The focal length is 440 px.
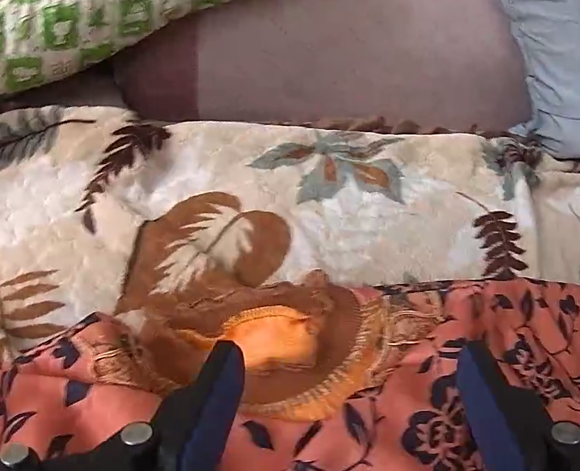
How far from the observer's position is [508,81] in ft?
1.686

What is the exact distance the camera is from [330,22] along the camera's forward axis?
18.05 inches

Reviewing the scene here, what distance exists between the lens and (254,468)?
0.218m

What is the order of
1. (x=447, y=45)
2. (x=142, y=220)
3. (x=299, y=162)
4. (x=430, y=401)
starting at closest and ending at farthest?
(x=430, y=401), (x=142, y=220), (x=299, y=162), (x=447, y=45)

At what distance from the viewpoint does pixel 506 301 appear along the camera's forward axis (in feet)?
1.105

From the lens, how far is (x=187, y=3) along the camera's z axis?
1.211ft

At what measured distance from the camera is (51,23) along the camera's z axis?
317mm

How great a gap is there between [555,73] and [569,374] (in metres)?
0.364

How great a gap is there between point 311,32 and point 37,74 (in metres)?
0.301

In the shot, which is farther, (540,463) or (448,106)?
(448,106)

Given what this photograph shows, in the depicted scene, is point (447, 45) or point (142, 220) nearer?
point (142, 220)

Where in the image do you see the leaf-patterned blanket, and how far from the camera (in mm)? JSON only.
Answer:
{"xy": [80, 204], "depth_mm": 362}

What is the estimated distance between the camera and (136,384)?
0.232 metres

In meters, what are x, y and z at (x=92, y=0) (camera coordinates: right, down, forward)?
(-0.186, -0.210, 0.324)

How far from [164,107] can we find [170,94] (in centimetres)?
1.9

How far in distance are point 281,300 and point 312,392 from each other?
0.071 meters

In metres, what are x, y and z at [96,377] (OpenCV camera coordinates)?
(-0.115, 0.081, 0.226)

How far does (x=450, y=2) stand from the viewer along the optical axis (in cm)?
48.0

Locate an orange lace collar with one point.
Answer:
(278, 352)
